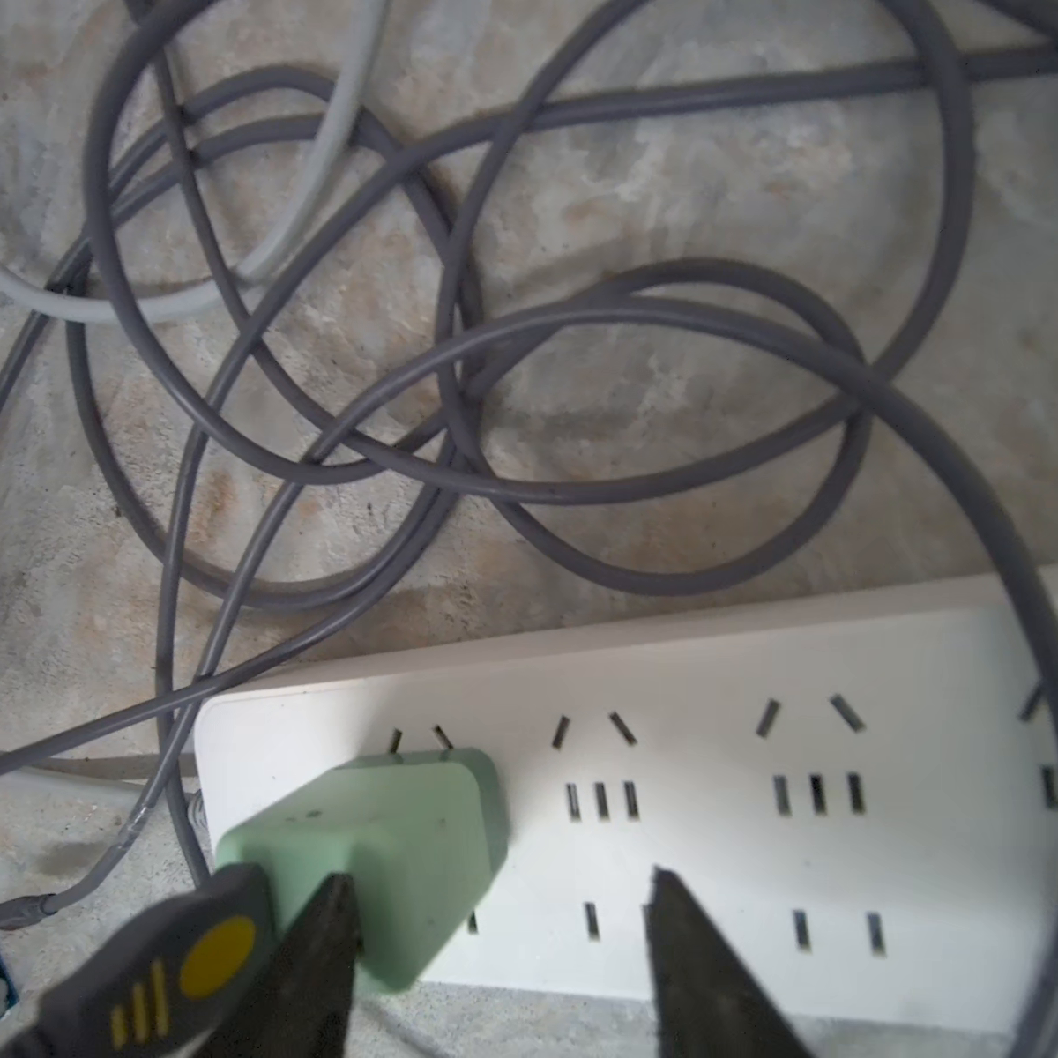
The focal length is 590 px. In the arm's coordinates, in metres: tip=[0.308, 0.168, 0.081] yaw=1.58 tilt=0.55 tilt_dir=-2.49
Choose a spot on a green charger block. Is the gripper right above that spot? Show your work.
Green charger block: at (398, 821)
Going straight down, the gripper lands at: (556, 800)
Offset right in the picture ≈ -0.019 m
Offset up in the picture ≈ 0.009 m (measured parallel to the ground, though from here the point appears below the landing spot)
Picture right, in the arm's axes = (cos(yaw), sin(yaw)) = (cos(1.58), sin(1.58)) = (-0.009, 1.000)
Picture up, in the arm's axes = (-sin(yaw), cos(yaw)) = (-1.000, -0.009)
Move = offset right × picture right + offset up × picture up = -0.019 × (-0.009, 1.000) + 0.009 × (-1.000, -0.009) = (-0.009, -0.019) m
Target = tip + move = (0.308, 0.168) + (-0.009, -0.019) = (0.299, 0.149) m
Distance to move = √((-0.009)² + (-0.019)²) = 0.021 m
Lined up (within 0.02 m)? 0.021 ≥ 0.02, so no
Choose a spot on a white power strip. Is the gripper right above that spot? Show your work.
White power strip: at (797, 751)
Going straight down, the gripper lands at: (556, 800)
Offset right in the picture ≈ 0.047 m
Offset up in the picture ≈ 0.016 m
Picture right, in the arm's axes = (cos(yaw), sin(yaw)) = (cos(1.58), sin(1.58)) = (-0.009, 1.000)
Picture up, in the arm's axes = (-sin(yaw), cos(yaw)) = (-1.000, -0.009)
Move = offset right × picture right + offset up × picture up = 0.047 × (-0.009, 1.000) + 0.016 × (-1.000, -0.009) = (-0.016, 0.047) m
Target = tip + move = (0.308, 0.168) + (-0.016, 0.047) = (0.292, 0.215) m
Distance to move = √((-0.016)² + 0.047²) = 0.050 m
Lined up (within 0.02 m)? 0.050 ≥ 0.02, so no
